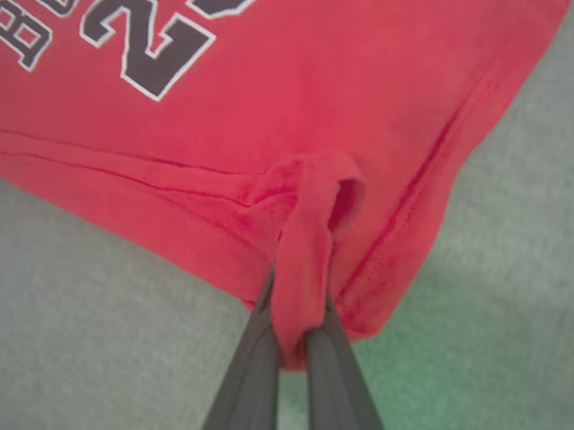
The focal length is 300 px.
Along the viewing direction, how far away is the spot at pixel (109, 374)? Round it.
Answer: 14cm
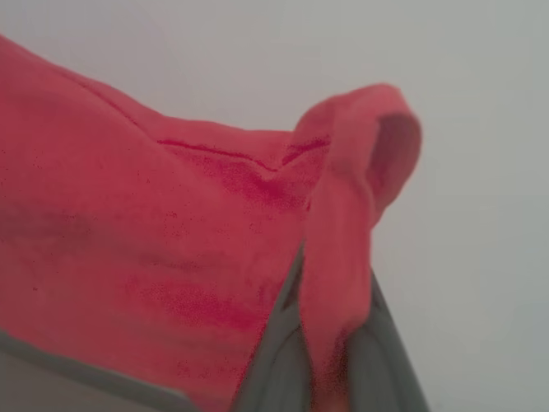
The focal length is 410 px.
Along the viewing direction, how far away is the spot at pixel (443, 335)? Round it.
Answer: 38cm
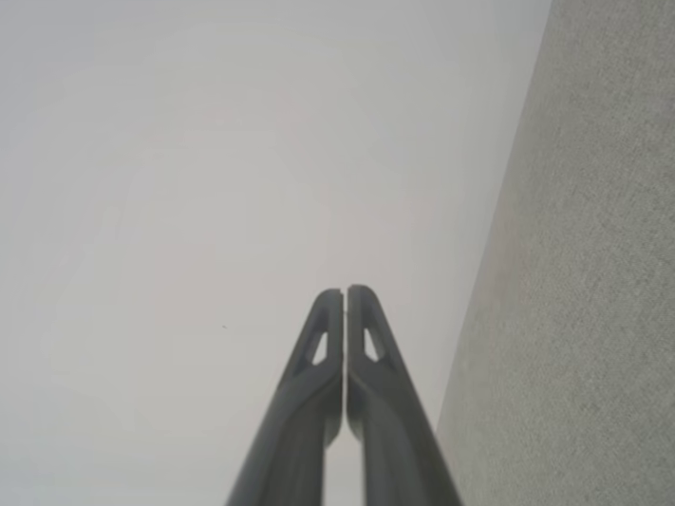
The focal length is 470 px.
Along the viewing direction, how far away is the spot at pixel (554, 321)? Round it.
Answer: 30cm
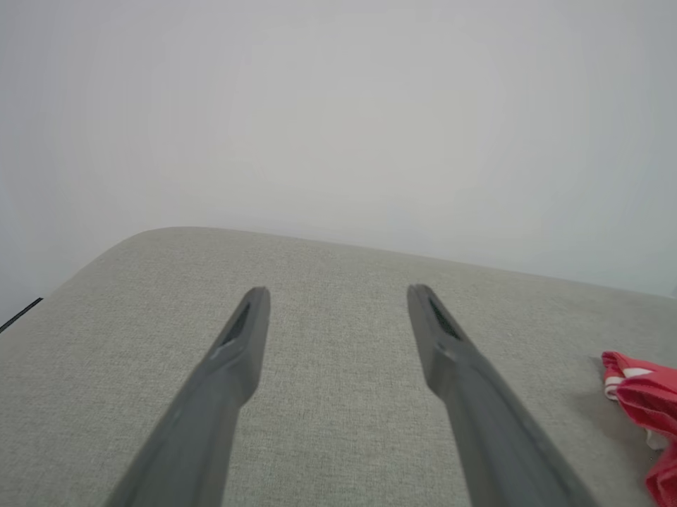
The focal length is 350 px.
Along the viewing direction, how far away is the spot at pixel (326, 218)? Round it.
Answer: 66cm
